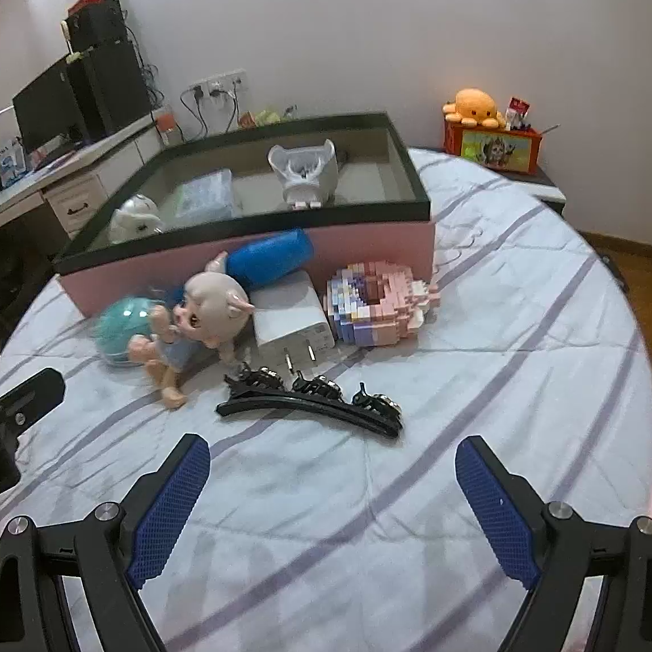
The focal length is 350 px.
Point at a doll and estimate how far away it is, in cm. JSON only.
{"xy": [215, 310], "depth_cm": 17.1}
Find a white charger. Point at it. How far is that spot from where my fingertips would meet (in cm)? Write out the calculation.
Where the fingertips would meet: at (333, 443), depth: about 12.9 cm
White charger: at (291, 323), depth: about 18.2 cm
Forward = object depth - fingertip depth = 18.2 - 12.9 = 5.3 cm
Right of the fingertips: about -2.1 cm
Down from the fingertips: about -4.9 cm
Distance = sqrt(forward^2 + right^2 + down^2) = sqrt(5.3^2 + (-2.1)^2 + (-4.9)^2) = 7.5 cm
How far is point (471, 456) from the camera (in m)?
0.10
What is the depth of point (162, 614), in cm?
10.7
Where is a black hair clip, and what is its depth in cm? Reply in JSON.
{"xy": [253, 389], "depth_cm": 17.4}
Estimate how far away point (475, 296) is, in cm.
20.2
